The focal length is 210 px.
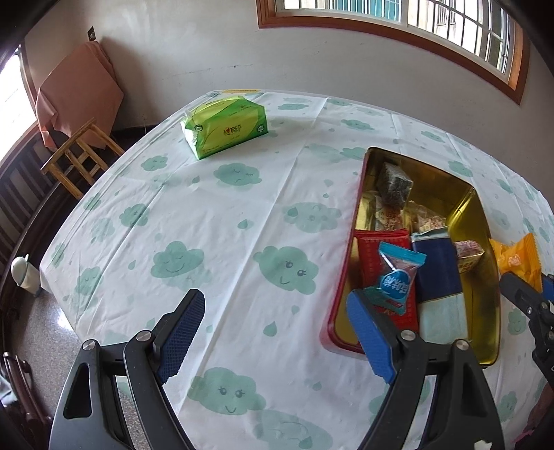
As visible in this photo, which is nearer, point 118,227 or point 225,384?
point 225,384

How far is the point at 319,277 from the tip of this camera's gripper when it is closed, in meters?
0.079

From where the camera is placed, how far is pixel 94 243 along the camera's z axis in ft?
0.783

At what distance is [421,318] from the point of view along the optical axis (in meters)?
0.146

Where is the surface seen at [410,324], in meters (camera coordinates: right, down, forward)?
(0.117, 0.078, 0.146)

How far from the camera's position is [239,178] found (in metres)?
0.284

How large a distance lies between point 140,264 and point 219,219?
0.113 m

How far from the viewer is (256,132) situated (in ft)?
1.097

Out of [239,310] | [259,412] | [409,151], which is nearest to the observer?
[259,412]

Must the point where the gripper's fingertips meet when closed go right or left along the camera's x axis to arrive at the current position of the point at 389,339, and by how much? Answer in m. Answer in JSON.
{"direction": "right", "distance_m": 0.045}

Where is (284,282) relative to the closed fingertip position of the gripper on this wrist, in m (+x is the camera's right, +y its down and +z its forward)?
(0.008, 0.010, 0.066)

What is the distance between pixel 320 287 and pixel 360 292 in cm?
8.9

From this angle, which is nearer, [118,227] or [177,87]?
[118,227]

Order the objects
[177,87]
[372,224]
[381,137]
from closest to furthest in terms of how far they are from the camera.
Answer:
1. [372,224]
2. [381,137]
3. [177,87]

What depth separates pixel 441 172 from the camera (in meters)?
0.211

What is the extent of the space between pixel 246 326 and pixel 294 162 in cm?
22.9

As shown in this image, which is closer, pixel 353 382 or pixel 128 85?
pixel 353 382

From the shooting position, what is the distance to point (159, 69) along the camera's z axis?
1.091 meters

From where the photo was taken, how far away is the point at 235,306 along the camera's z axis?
0.185 m

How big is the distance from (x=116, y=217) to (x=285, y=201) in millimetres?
260

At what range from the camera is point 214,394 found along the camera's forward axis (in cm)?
13.9

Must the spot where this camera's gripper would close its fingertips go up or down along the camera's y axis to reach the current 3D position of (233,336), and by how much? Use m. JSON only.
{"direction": "down", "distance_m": 0.054}

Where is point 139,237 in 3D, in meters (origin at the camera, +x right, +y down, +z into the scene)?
(-0.177, 0.003, 0.238)

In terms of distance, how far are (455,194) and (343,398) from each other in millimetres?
293

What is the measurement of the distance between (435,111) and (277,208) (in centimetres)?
117.7

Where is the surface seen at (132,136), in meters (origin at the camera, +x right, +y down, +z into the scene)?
(-1.539, -1.054, 1.733)

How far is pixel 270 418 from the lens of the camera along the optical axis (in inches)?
4.96
